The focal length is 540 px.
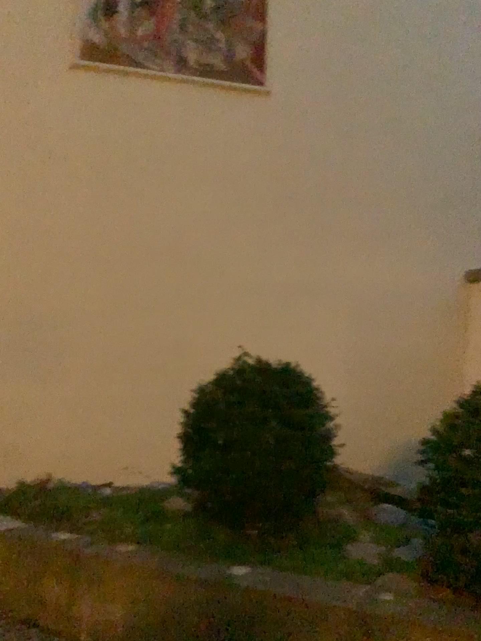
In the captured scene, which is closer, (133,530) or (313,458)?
(313,458)

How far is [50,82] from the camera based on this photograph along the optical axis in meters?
4.66

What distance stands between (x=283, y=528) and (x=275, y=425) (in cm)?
60

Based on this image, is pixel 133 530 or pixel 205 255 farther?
pixel 205 255

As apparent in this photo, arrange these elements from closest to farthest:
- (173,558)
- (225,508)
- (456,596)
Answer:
(456,596) → (173,558) → (225,508)

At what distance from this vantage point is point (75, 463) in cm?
450

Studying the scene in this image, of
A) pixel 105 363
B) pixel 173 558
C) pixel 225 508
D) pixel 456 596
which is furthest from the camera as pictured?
pixel 105 363

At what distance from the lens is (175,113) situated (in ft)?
16.1

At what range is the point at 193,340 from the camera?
4.83m

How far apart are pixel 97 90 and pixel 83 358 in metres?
2.36

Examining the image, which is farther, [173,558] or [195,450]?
[195,450]

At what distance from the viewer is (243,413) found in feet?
9.53

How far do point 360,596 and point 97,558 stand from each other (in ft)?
4.86

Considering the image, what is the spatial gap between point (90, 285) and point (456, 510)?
3376 millimetres

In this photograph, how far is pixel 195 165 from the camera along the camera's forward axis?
493cm

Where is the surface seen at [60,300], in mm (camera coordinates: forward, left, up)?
(4570, 1526, 111)

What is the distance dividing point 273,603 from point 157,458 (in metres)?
2.39

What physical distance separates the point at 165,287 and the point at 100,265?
60 centimetres

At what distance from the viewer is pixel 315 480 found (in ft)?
9.63

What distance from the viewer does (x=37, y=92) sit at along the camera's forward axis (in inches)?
182

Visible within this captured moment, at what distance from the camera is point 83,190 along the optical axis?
15.3ft

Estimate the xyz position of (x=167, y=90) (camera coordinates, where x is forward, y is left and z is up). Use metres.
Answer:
(4.89, 0.65, 2.04)

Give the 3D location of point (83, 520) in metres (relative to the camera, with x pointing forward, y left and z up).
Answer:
(3.39, 0.99, -1.31)
